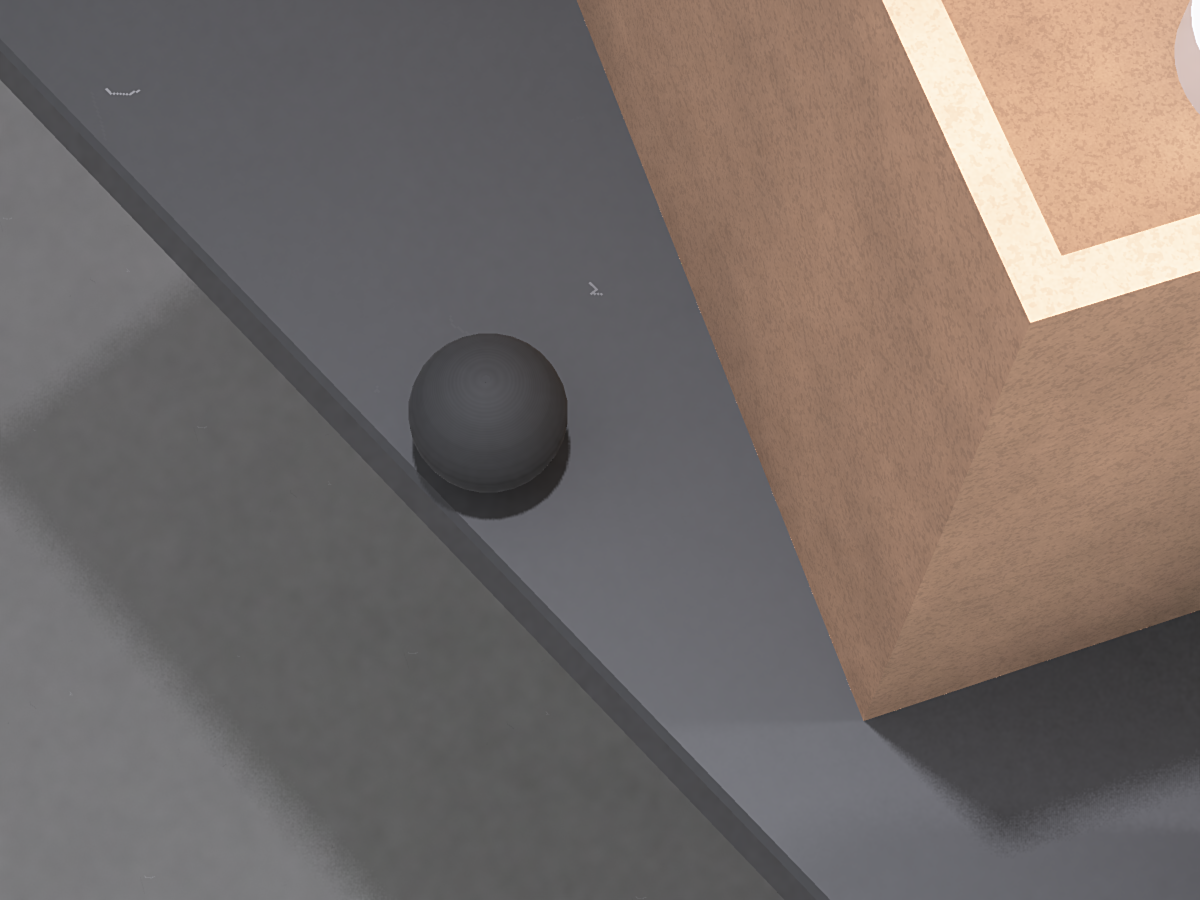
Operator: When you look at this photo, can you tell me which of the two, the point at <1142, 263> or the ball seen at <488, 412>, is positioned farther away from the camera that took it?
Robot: the ball seen at <488, 412>
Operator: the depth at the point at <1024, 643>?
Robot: 55.0 cm
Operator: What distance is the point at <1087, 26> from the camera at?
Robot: 64.3 cm
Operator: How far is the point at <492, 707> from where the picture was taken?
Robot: 129.8 cm
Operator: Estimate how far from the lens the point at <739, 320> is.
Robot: 56.7 cm
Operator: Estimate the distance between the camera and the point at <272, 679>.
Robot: 130.3 cm
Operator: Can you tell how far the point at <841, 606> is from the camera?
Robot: 55.2 cm
